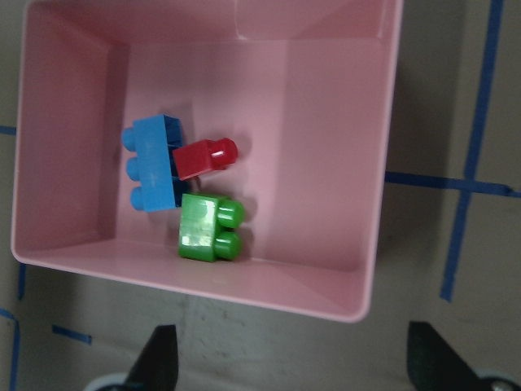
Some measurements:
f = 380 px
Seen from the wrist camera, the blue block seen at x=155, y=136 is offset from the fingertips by 12.0 cm left.
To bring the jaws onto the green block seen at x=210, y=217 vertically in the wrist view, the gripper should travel 1.3 cm up.
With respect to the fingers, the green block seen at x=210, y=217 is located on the left.
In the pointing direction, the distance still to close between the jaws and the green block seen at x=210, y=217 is 20.8 cm.
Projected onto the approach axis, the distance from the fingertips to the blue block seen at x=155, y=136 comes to 23.2 cm.
